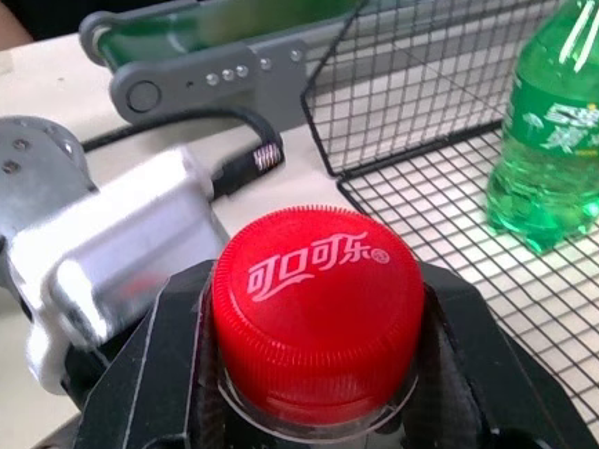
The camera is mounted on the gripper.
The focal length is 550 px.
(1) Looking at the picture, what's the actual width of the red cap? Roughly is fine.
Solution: 3 centimeters wide.
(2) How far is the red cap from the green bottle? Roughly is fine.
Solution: ~23 centimeters
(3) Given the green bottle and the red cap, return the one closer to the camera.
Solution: The red cap is nearer the lens.
